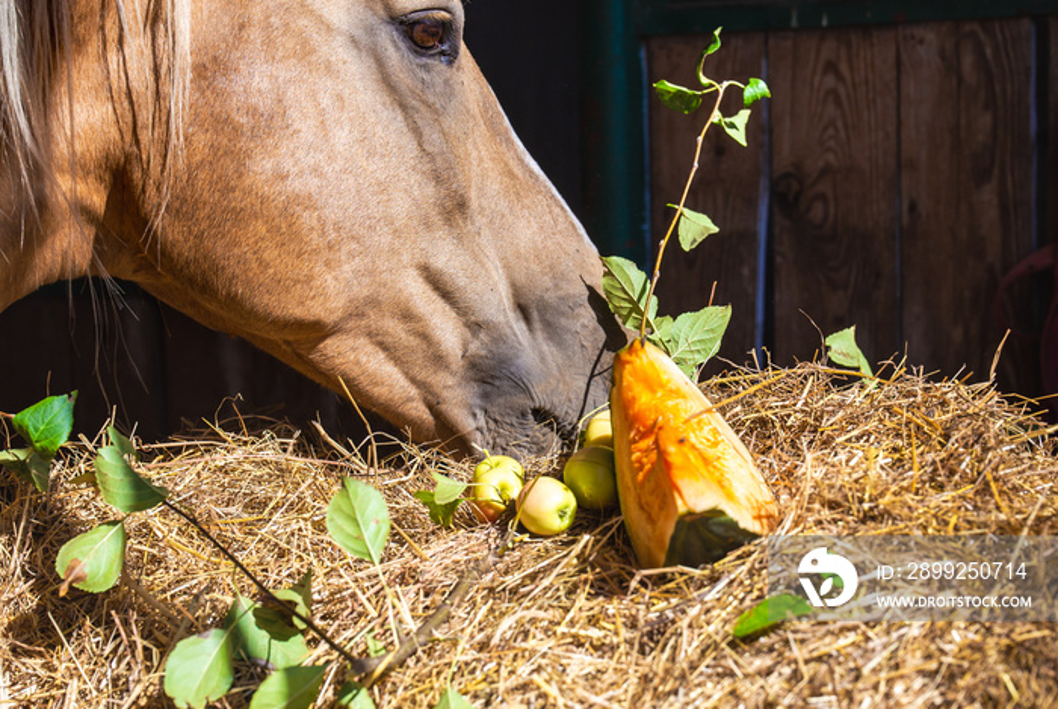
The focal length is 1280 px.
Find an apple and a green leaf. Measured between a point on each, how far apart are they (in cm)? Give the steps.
Apple: pixel (494, 486), depth ≈ 111.2 cm
Green leaf: pixel (358, 520), depth ≈ 95.6 cm
Offset in the image plane ≈ 9.8 cm
Depth offset = 111.2 - 95.6 = 15.6 cm
Distance = sqrt(offset in the image plane^2 + depth offset^2) = sqrt(9.8^2 + 15.6^2) = 18.4 cm
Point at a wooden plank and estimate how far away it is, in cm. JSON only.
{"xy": [963, 189], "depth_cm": 176.3}
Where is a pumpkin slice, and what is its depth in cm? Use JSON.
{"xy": [679, 466], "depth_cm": 95.4}
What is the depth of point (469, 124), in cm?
128.9
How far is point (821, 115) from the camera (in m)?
1.797
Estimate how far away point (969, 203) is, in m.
1.761
